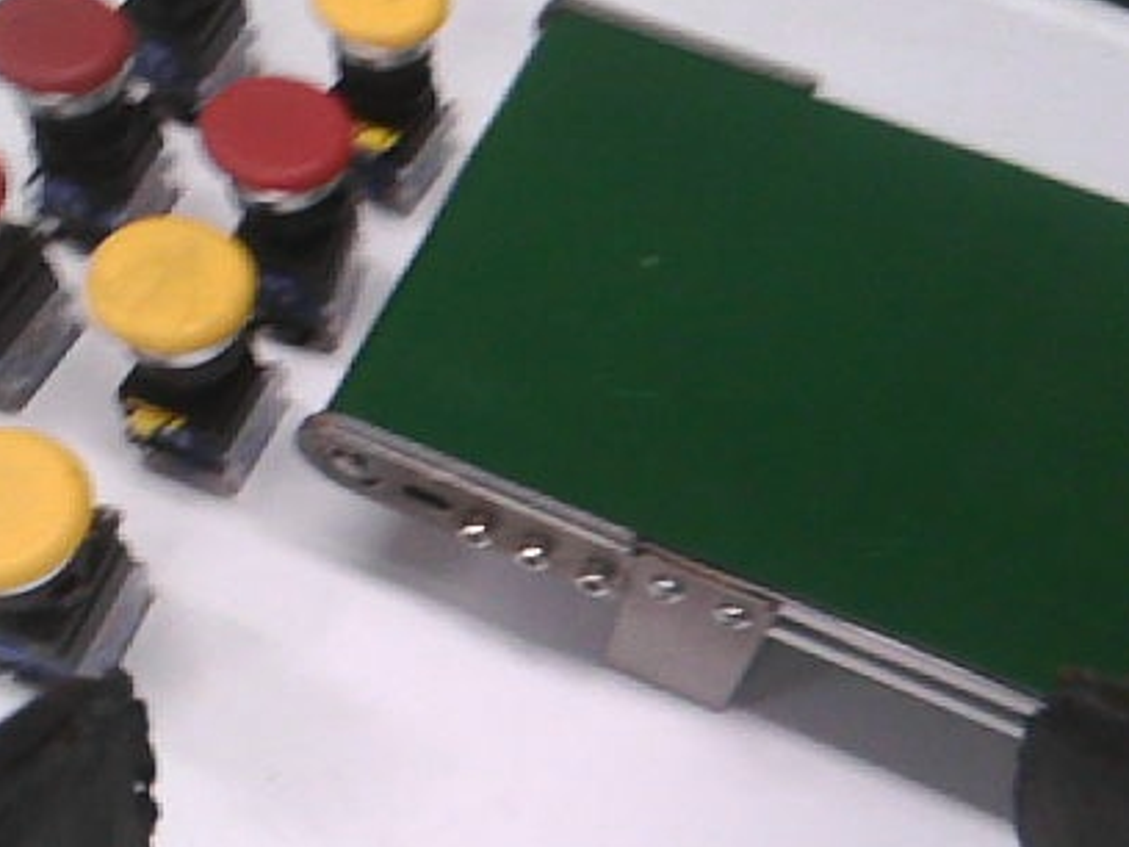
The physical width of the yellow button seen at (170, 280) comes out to 0.037 metres.
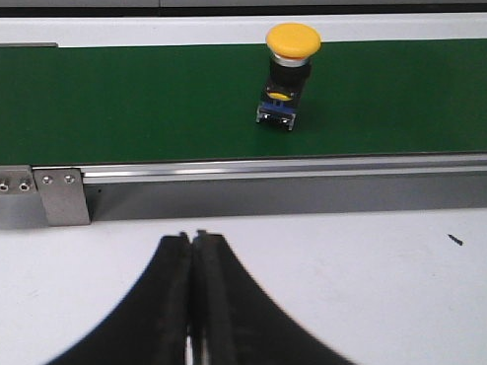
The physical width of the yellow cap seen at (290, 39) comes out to 0.037 metres.
